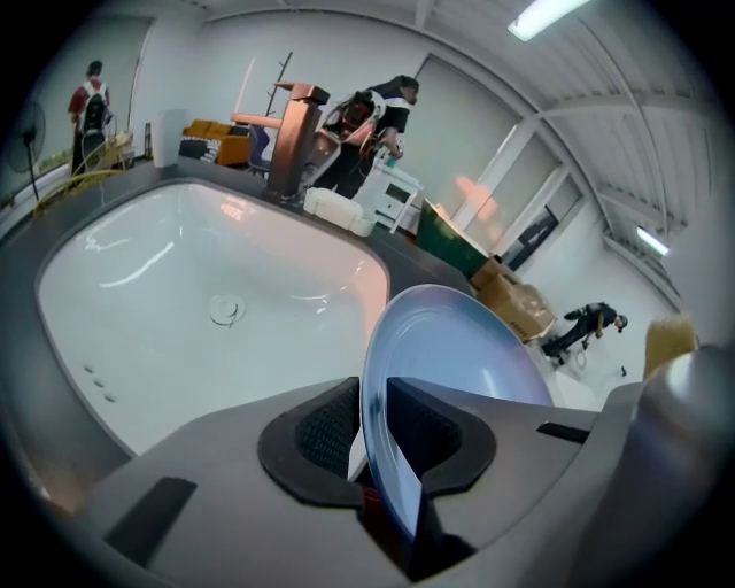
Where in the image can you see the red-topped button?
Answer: red-topped button not found
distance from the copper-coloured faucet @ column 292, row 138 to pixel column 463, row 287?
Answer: approx. 38.1 cm
